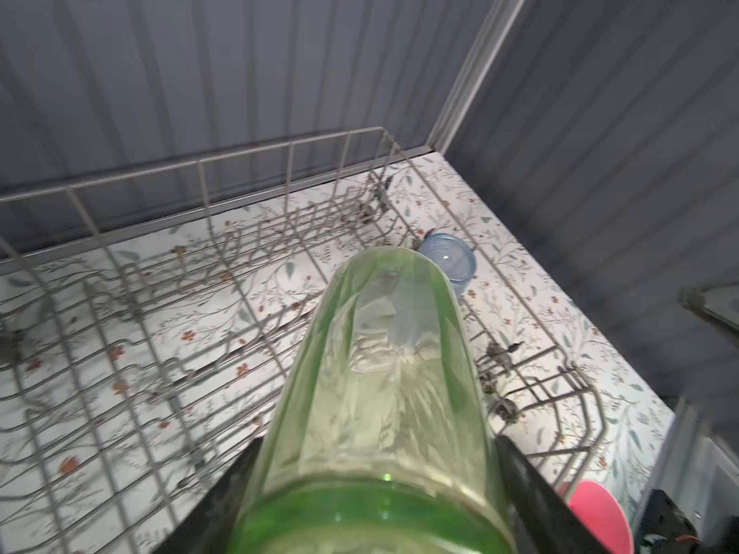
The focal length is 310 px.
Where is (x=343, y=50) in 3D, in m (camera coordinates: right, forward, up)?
(-0.038, 0.466, 0.318)

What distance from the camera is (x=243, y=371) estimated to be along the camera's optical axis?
1.308ft

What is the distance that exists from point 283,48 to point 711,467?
93.5 cm

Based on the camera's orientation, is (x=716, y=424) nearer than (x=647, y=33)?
No

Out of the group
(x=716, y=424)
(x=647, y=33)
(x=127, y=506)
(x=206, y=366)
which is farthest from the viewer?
(x=716, y=424)

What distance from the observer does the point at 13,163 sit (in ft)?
1.11

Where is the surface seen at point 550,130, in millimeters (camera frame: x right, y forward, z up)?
(357, 598, 269)

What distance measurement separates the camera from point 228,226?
0.50 metres

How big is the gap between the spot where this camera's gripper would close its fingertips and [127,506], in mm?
358

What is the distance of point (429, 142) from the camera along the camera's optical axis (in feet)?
2.61

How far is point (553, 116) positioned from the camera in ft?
1.93

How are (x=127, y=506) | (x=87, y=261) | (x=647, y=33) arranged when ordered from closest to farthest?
(x=127, y=506) → (x=87, y=261) → (x=647, y=33)

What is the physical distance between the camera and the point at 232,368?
1.303 feet

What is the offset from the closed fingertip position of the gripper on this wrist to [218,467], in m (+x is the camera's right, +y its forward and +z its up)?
(-0.166, 0.248, -0.143)

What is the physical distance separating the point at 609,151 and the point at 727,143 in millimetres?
143

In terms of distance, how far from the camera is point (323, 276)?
498 millimetres

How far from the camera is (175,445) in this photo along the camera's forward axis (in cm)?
34.3

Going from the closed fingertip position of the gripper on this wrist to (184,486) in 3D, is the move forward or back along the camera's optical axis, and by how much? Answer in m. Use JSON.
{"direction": "forward", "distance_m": 0.234}

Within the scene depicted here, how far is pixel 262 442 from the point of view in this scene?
8.9 cm

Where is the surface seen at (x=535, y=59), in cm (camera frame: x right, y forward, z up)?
(31.5, 57.7, 38.5)

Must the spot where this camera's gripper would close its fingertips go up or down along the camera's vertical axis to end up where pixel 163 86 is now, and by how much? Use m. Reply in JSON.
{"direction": "up", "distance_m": 0.258}

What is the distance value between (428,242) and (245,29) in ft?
1.05

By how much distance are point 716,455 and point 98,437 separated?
93.9 cm

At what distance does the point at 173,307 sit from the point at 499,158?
69.0 centimetres

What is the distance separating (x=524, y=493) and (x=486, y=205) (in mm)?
780

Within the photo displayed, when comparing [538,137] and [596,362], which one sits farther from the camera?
[538,137]

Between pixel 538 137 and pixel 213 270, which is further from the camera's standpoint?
pixel 538 137
